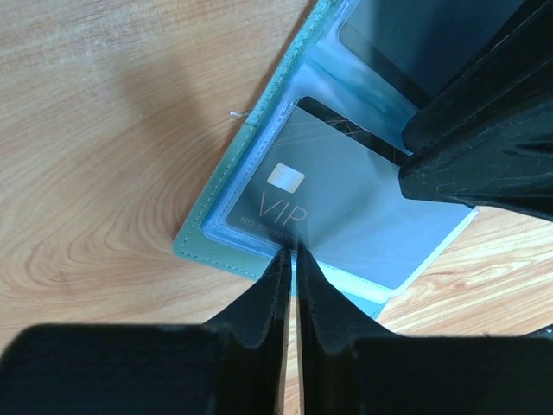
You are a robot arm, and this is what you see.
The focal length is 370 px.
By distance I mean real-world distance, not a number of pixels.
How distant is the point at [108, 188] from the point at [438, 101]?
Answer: I get 110 millimeters.
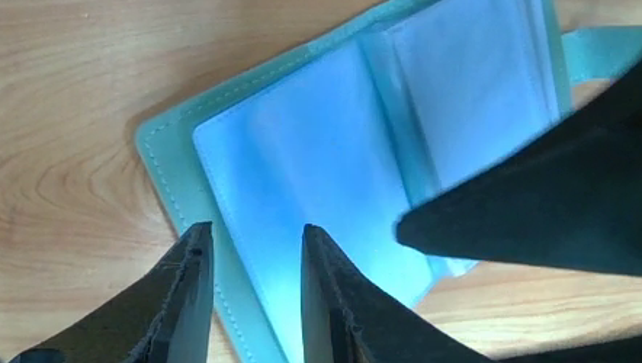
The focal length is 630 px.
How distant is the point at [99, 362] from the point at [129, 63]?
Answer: I get 115 millimeters.
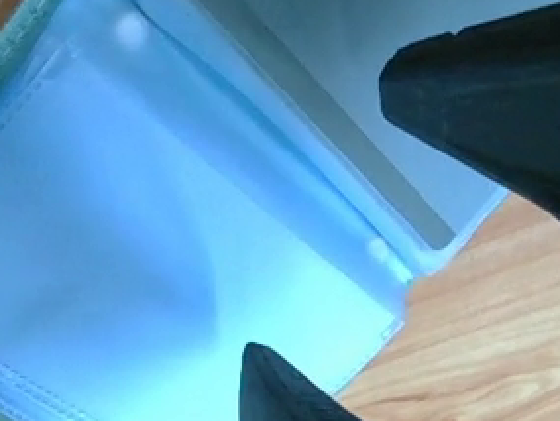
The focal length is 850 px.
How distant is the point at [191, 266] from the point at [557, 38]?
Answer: I get 72 millimeters.
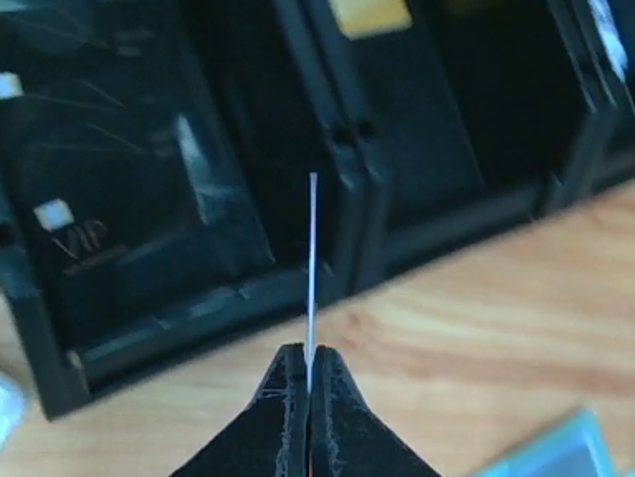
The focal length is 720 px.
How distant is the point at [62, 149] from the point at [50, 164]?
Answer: I get 8 millimeters.
